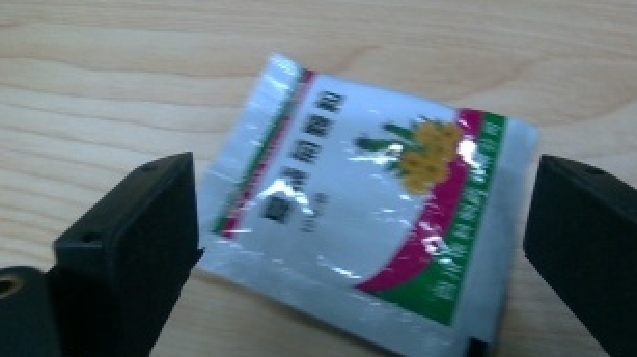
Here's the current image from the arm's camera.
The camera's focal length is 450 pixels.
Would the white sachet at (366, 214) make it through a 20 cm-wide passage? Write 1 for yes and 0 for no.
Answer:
1
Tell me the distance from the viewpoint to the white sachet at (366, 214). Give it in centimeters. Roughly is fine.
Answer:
12
